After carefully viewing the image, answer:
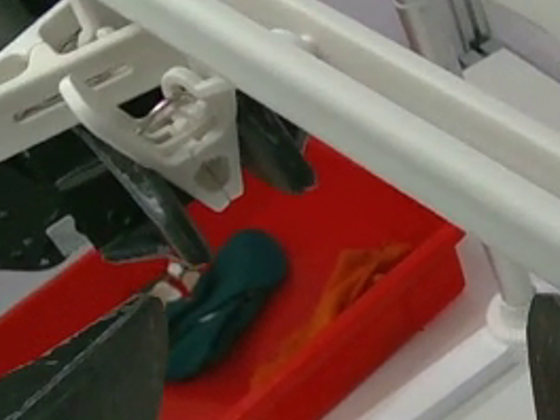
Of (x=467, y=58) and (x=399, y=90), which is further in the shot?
(x=467, y=58)

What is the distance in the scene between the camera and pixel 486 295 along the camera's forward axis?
2.112ft

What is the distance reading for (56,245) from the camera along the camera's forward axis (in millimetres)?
341

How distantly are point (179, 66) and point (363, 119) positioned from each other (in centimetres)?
5.6

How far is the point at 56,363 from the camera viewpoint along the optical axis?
0.362 feet

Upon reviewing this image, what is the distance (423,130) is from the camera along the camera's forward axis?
0.440 ft

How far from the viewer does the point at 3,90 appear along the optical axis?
0.18 m

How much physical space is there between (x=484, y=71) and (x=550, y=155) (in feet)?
2.62

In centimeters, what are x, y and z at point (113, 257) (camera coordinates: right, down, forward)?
(-4.3, 1.2, 22.2)

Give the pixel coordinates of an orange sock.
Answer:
(351, 287)

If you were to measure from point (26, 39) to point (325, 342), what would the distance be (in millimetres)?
431

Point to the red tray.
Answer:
(389, 323)

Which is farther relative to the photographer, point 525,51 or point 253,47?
point 525,51

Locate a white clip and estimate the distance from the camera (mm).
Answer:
(58, 79), 178 mm

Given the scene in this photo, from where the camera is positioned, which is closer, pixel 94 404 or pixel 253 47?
pixel 94 404

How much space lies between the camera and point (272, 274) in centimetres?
74.5

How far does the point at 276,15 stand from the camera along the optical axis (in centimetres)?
15.0

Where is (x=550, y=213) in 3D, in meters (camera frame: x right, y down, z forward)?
(0.041, 0.000, 0.122)

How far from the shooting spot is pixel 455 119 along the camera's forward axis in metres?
0.13

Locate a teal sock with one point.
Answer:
(219, 302)

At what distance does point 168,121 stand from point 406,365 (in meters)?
0.48
